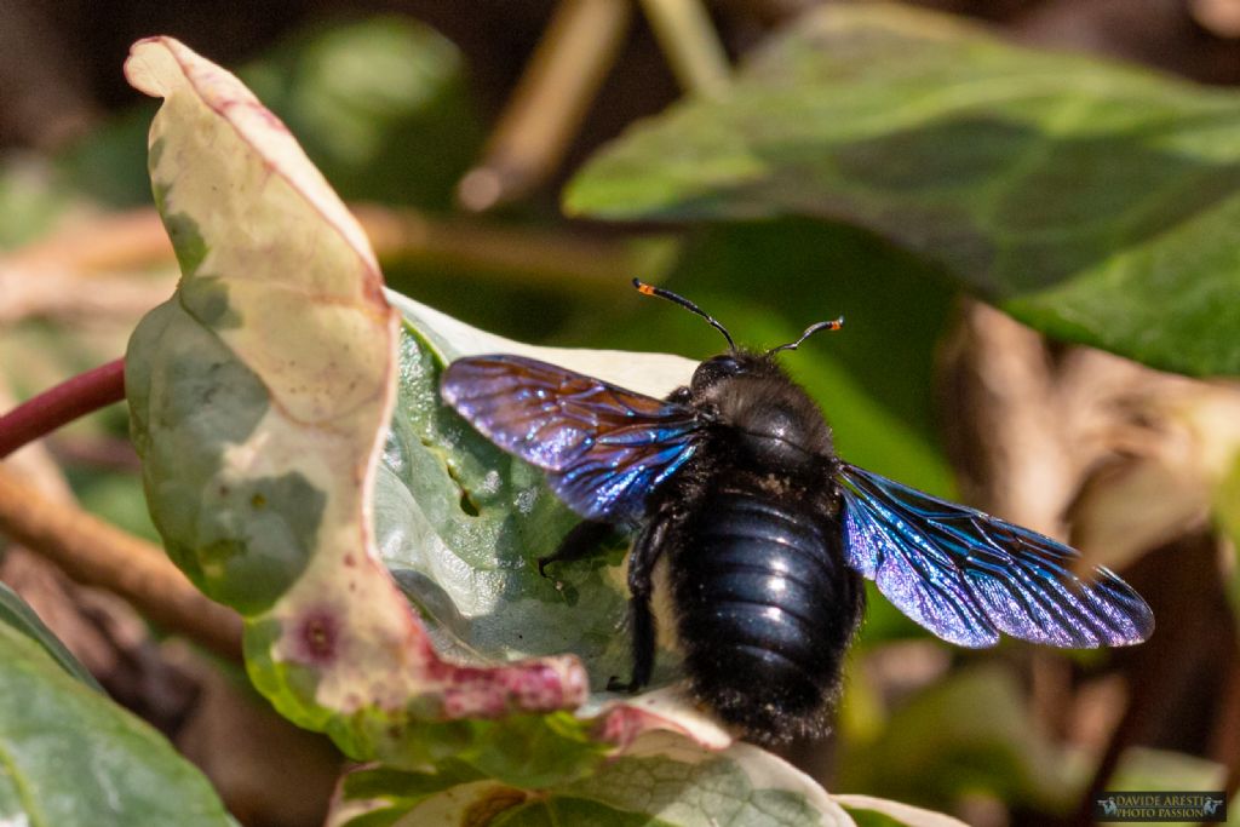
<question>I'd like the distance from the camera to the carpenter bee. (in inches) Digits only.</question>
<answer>4.3</answer>
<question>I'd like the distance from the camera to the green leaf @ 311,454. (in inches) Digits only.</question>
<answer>3.8</answer>
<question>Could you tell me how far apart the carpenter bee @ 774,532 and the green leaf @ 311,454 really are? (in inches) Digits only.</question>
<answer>1.0</answer>
